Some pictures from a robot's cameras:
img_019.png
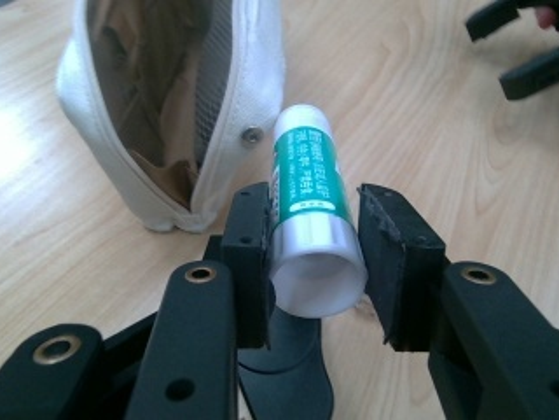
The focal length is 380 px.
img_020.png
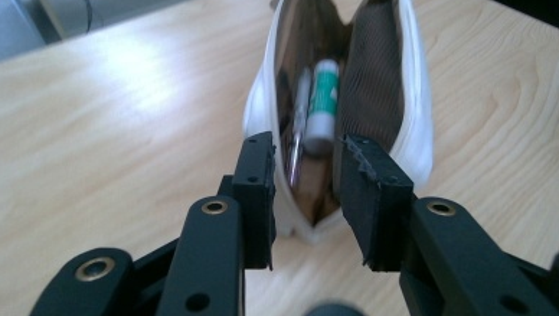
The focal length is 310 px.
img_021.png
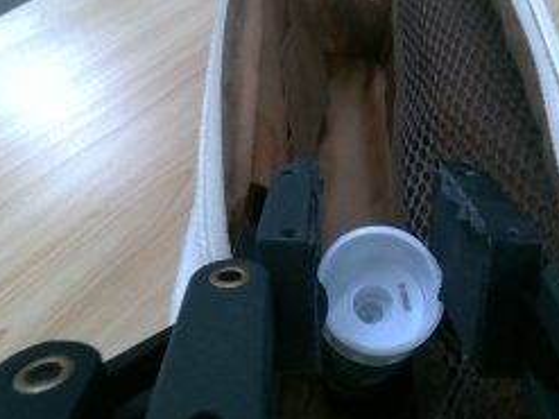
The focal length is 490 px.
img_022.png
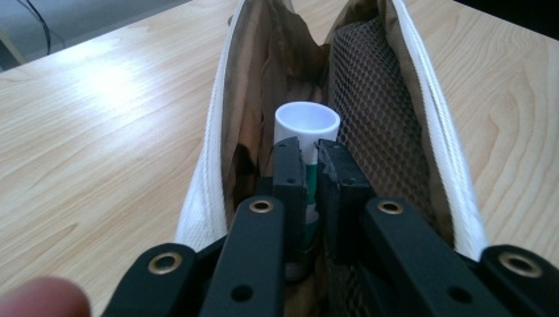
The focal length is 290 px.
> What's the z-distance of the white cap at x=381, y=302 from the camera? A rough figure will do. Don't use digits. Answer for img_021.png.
ten centimetres
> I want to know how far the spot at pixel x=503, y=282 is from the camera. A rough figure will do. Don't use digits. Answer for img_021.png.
seven centimetres
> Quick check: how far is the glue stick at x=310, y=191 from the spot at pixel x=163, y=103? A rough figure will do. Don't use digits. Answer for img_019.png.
twenty centimetres
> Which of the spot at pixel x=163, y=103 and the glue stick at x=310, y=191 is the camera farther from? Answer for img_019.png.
the spot at pixel x=163, y=103
